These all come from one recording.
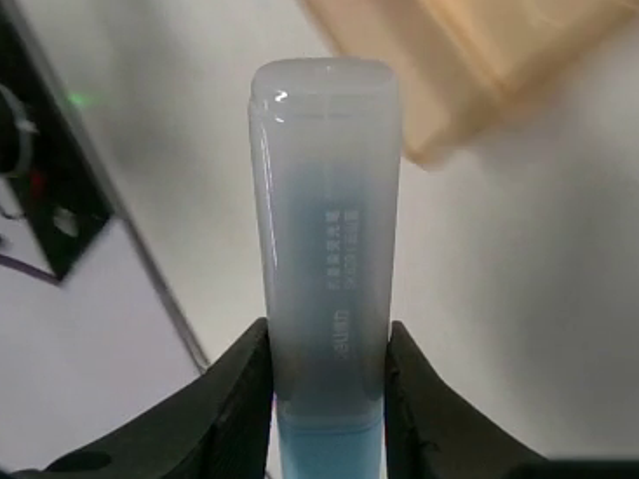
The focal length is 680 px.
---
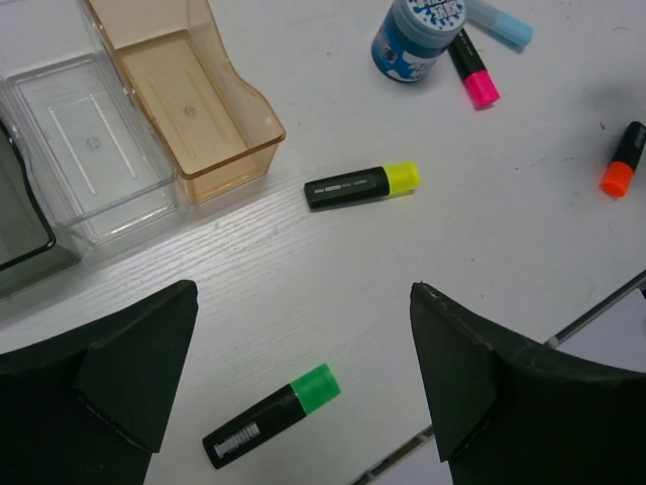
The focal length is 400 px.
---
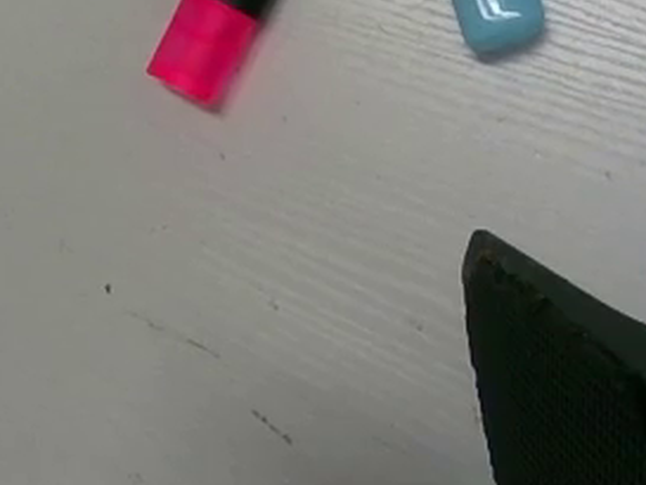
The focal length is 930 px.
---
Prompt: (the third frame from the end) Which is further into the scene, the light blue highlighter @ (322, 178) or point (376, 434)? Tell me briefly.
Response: Probably point (376, 434).

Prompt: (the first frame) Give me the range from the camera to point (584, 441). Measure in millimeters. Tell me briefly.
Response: About 270 millimeters.

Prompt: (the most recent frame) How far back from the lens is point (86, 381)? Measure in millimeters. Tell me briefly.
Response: About 324 millimeters.

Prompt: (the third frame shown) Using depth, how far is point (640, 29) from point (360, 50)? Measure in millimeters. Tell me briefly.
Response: Close to 82 millimeters.

